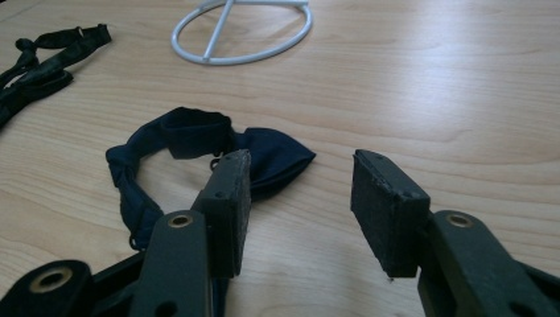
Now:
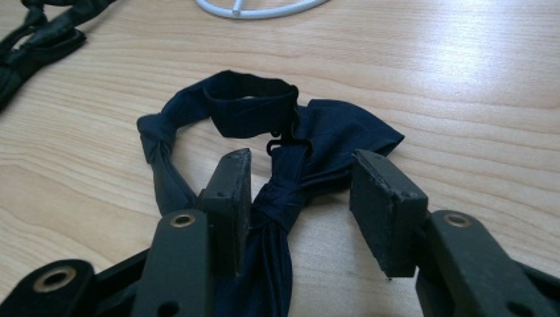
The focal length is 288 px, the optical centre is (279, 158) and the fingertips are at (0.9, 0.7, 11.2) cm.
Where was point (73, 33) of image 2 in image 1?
[61, 74]
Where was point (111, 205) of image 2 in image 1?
[85, 222]
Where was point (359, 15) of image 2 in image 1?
[310, 63]
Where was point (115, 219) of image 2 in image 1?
[89, 235]
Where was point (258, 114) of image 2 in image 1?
[200, 139]
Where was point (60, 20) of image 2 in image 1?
[50, 62]
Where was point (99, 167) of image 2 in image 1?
[77, 190]
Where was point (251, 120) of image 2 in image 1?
[195, 144]
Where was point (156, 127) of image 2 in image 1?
[122, 156]
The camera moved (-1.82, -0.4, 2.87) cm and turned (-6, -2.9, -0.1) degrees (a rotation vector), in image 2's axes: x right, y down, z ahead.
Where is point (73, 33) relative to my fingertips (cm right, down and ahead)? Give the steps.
In image 1: (61, 74)
Lens distortion: small, but the parallax is too slight for a reliable depth
Depth: about 21.7 cm
Right of the camera: about -15.7 cm
Down from the camera: about -9.5 cm
From the fingertips = (right, down, depth) - fingertips = (-15.7, -9.5, 21.7) - (0.9, 0.7, 11.2) = (-16.6, -10.2, 10.5) cm
Between the fingers? no
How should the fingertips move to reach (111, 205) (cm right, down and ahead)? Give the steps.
In image 1: (85, 222)
Lens distortion: small
Corrected for the turn = (85, 222) rotated by (6, 2.9, 0.1) degrees = (108, 189)
Disparity in y = 189 - 205 = -16 px
Pixels from centre = 189 - 158 = 31 px
Depth = (focal length * move down - pixels from centre * move ahead) / disparity = (288 * (-0.4) - 31 * 2.87) / (-16) = (-115.2 - 88.97) / (-16) = -204.17 / (-16) = 12.8 cm
Right of the camera = (x - centre x) * depth / focal length = (111 - 279) * 12.8 / 288 = -7.5 cm
Down from the camera = (y - centre y) * depth / focal length = (205 - 158) * 12.8 / 288 = 2.1 cm
From the fingertips = (right, down, depth) - fingertips = (-7.5, 2.1, 12.8) - (0.9, 0.7, 11.2) = (-8.4, 1.4, 1.6) cm
Between the fingers? no
